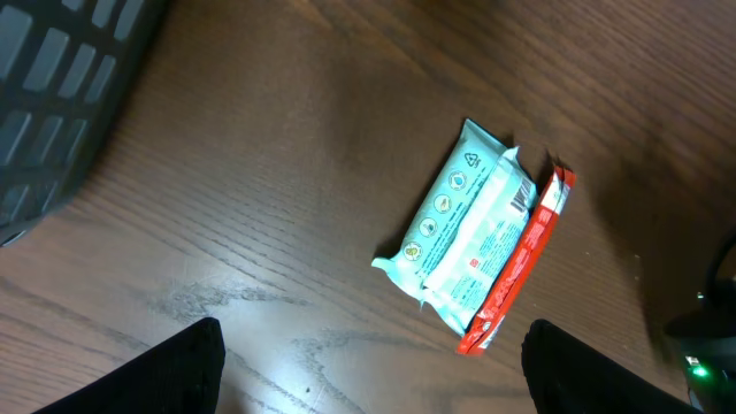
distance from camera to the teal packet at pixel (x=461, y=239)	253 millimeters
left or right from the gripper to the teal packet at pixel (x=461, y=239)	Right
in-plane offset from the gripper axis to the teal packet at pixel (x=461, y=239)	62 millimeters right, 59 millimeters down
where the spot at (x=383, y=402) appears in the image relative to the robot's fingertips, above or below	Below
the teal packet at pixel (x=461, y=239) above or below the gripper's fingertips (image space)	Above
